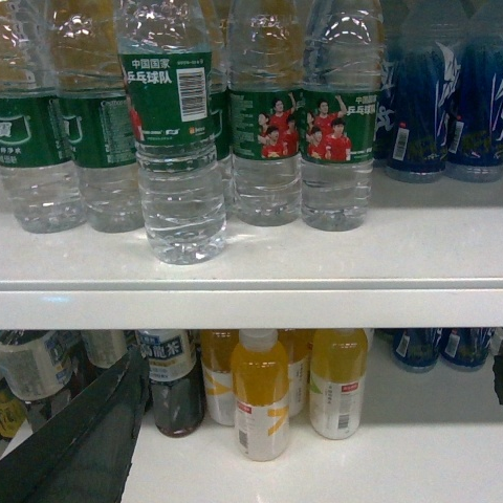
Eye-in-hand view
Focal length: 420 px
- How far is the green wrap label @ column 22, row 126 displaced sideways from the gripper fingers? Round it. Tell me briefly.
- Probably 8 inches left.
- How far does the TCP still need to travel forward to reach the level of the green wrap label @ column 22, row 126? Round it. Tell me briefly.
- Around 10 inches forward.
